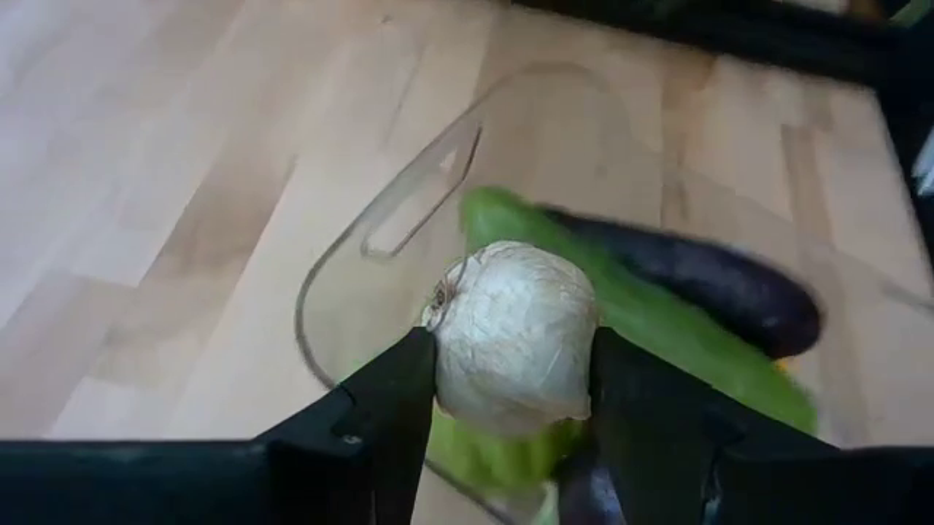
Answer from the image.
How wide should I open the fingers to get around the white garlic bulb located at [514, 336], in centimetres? 3.2 cm
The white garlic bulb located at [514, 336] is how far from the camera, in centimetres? 9.1 cm
